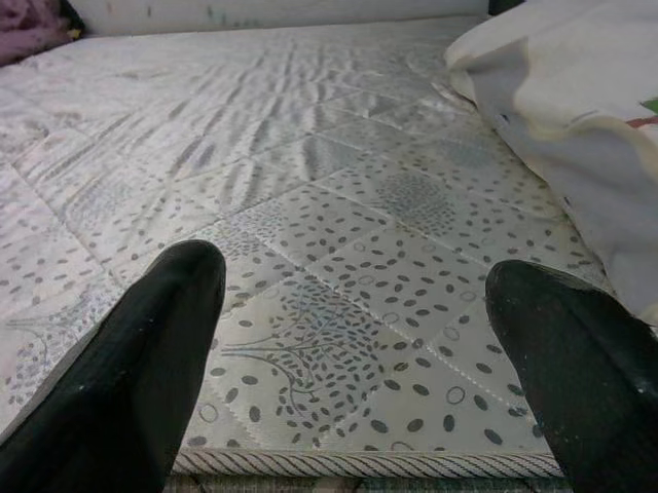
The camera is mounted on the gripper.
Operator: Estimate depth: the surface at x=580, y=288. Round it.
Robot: 3 inches.
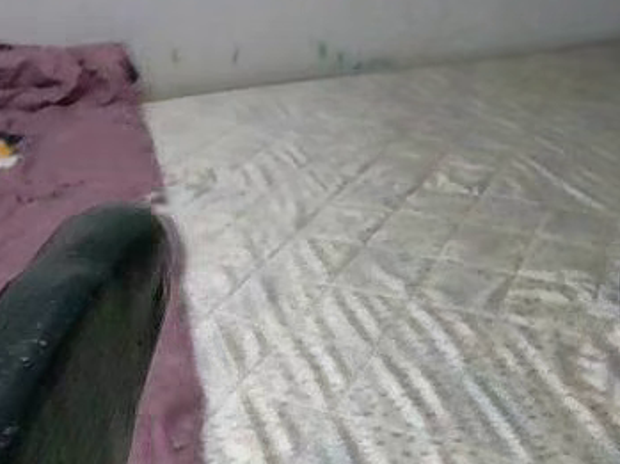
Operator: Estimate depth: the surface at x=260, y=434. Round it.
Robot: 25 inches.
